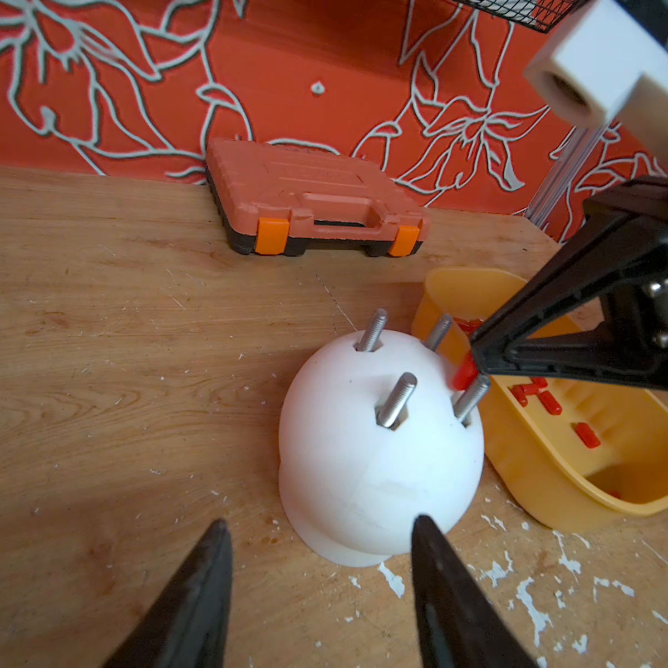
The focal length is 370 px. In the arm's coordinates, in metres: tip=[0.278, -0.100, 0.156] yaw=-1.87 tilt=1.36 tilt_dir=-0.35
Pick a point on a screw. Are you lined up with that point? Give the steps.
Screw: pixel (387, 413)
Where the gripper would land, going straight down: (244, 665)
Offset right in the image ≈ 0.040 m
Offset up in the image ≈ 0.065 m
Image right, in the arm's axes = (cos(yaw), sin(yaw)) = (cos(-1.87), sin(-1.87)) = (-0.295, -0.956)
Image up, in the arm's axes = (-sin(yaw), cos(yaw)) = (0.956, -0.295)
Move = offset right × image right + offset up × image up = 0.040 × (-0.295, -0.956) + 0.065 × (0.956, -0.295) = (0.050, -0.057) m
Goal = tip + move = (0.278, -0.100) + (0.050, -0.057) = (0.328, -0.157) m
Distance to move = √(0.050² + (-0.057)²) = 0.076 m
Lined up (within 0.02 m)? 0.076 ≥ 0.02, so no
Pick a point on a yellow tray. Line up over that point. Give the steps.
Yellow tray: pixel (565, 481)
Where the gripper would land, going straight down: (244, 665)
Offset right in the image ≈ 0.191 m
Offset up in the image ≈ 0.087 m
Image right, in the arm's axes = (cos(yaw), sin(yaw)) = (cos(-1.87), sin(-1.87)) = (-0.295, -0.956)
Image up, in the arm's axes = (-sin(yaw), cos(yaw)) = (0.956, -0.295)
Move = offset right × image right + offset up × image up = 0.191 × (-0.295, -0.956) + 0.087 × (0.956, -0.295) = (0.027, -0.208) m
Goal = tip + move = (0.278, -0.100) + (0.027, -0.208) = (0.305, -0.308) m
Distance to move = √(0.027² + (-0.208)²) = 0.210 m
Lined up to begin with (within 0.02 m)? 0.210 ≥ 0.02, so no
